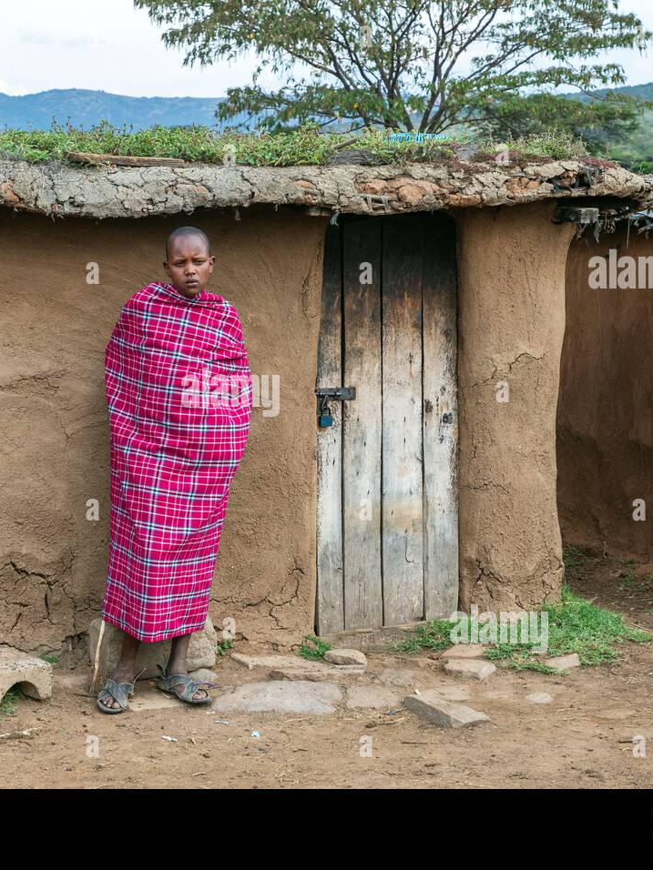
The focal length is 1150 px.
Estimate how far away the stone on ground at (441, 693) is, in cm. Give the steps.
Endpoints: (416, 694), (468, 694)
Real size ≈ 24.3 cm
Size in pixels = 468 - 416 = 52 px
Distance = focal length * real size / size in pixels = 1150 * 24.3 / 52 = 537.4 cm
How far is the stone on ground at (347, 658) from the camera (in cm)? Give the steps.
Endpoints: (323, 656), (367, 659)
Real size ≈ 21.5 cm
Size in pixels = sqrt((367 - 323)^2 + (659 - 656)^2) = 44 px
Distance = focal length * real size / size in pixels = 1150 * 21.5 / 44 = 561.9 cm
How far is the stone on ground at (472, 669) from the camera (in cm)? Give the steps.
Endpoints: (441, 667), (496, 671)
Real size ≈ 26.1 cm
Size in pixels = sqrt((496 - 441)^2 + (671 - 667)^2) = 55 px
Distance = focal length * real size / size in pixels = 1150 * 26.1 / 55 = 545.7 cm
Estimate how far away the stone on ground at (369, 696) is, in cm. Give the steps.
Endpoints: (345, 697), (400, 698)
Real size ≈ 24.9 cm
Size in pixels = sqrt((400 - 345)^2 + (698 - 697)^2) = 55 px
Distance = focal length * real size / size in pixels = 1150 * 24.9 / 55 = 520.6 cm
